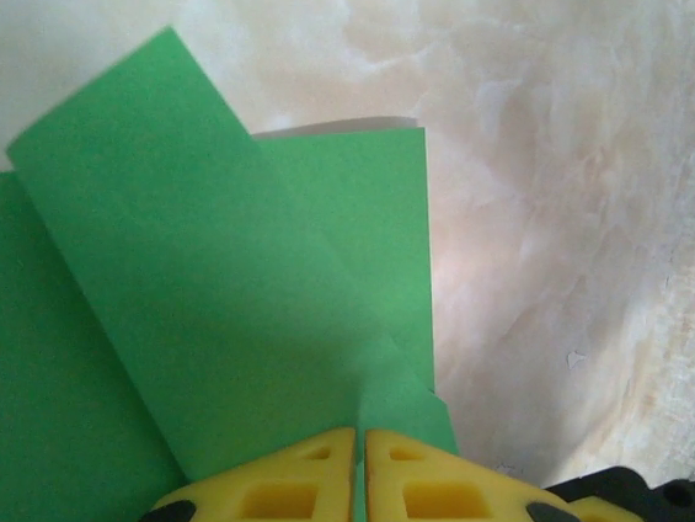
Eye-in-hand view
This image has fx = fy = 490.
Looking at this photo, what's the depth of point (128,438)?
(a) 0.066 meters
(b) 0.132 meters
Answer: (a)
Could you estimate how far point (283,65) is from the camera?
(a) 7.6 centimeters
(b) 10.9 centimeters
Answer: (a)
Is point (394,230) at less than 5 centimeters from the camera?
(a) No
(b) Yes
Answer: (a)
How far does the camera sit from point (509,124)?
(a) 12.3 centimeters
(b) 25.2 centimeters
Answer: (a)
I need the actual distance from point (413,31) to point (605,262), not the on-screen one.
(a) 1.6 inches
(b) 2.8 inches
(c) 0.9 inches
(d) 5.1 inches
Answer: (d)
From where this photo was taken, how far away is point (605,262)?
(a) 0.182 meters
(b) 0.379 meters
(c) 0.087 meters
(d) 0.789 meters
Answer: (a)
